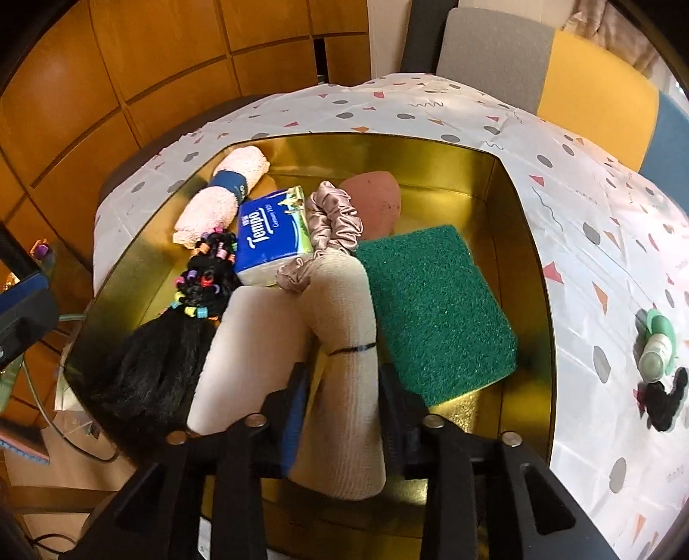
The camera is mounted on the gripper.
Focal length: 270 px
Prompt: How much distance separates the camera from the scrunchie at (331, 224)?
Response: It's roughly 0.155 m from the lens.

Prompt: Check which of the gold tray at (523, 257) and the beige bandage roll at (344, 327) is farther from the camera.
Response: The gold tray is further.

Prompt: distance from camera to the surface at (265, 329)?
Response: It's 0.144 m away.

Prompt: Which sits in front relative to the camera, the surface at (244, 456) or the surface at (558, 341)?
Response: The surface at (244, 456) is nearer.

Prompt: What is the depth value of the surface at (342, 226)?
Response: Approximately 0.146 m.

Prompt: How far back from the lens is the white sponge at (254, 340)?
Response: Depth: 0.141 m.

